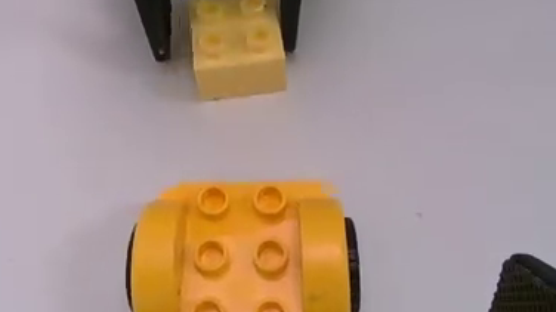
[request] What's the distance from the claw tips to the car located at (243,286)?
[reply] 60 millimeters.
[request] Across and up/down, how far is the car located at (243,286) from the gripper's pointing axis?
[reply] 7 millimeters to the right and 42 millimeters down.
